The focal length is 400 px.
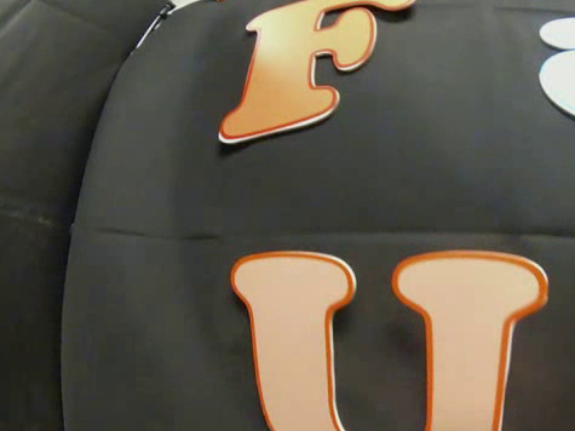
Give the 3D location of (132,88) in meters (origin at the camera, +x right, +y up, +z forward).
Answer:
(-0.305, 0.286, 0.673)

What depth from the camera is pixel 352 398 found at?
0.375 meters

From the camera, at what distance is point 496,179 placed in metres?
0.371

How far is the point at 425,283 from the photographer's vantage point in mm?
344

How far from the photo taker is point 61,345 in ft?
1.663

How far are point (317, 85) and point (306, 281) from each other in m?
0.320

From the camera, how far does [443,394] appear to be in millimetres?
315

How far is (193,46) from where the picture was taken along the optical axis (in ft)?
2.339

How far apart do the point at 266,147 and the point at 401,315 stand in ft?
1.020

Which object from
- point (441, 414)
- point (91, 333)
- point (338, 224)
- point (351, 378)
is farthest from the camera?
point (91, 333)

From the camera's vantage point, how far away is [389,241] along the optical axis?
400mm

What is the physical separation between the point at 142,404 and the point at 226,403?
133 millimetres

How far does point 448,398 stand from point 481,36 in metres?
0.537

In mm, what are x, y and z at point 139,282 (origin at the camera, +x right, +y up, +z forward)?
(-212, -95, 516)

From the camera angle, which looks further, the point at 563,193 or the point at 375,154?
the point at 375,154

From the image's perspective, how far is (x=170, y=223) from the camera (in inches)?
21.48

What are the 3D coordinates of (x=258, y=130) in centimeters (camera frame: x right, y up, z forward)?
(-4.6, 14.0, 55.0)

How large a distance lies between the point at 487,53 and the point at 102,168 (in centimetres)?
60.2

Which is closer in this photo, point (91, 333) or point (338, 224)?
point (338, 224)

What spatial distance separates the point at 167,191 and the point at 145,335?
0.767 feet

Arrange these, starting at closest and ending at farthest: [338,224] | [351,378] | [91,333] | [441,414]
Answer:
[441,414]
[351,378]
[338,224]
[91,333]

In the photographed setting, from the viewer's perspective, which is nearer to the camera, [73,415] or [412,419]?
[412,419]

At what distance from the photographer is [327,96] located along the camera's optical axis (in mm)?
518
